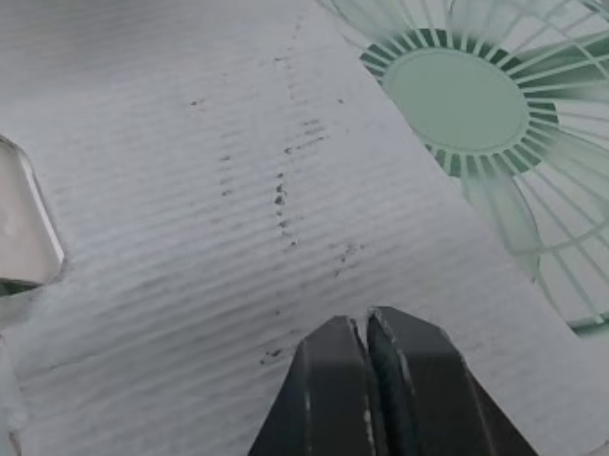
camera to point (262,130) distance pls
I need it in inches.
4.9
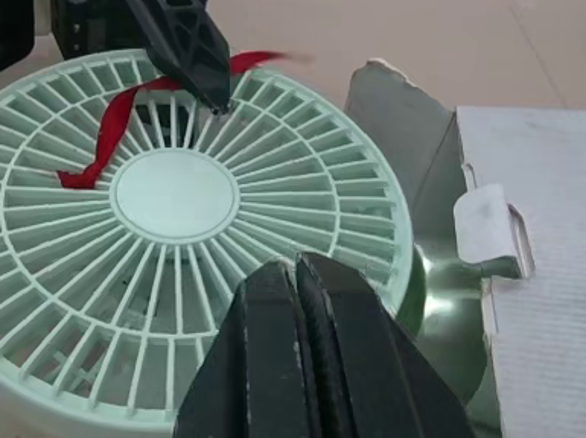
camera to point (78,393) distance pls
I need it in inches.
4.8
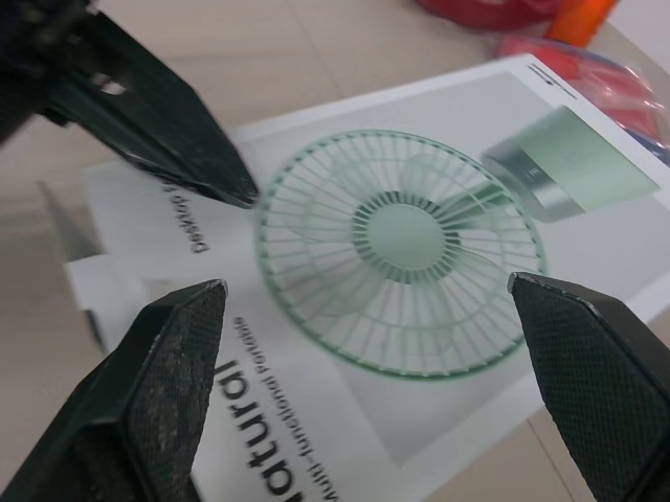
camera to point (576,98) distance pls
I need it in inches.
8.7
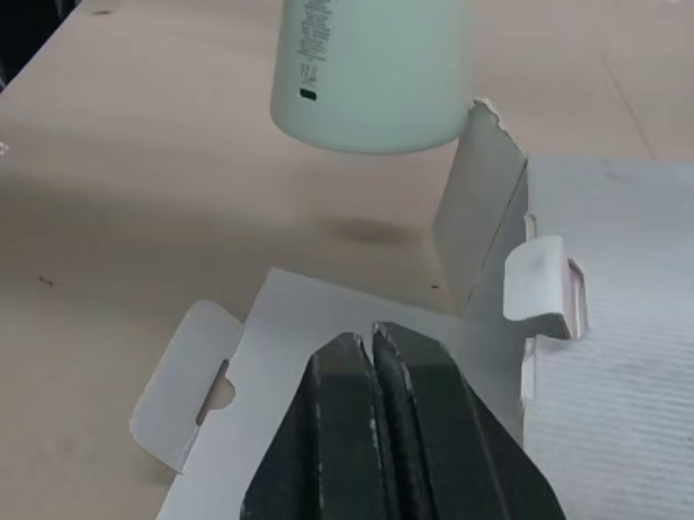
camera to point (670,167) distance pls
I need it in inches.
8.1
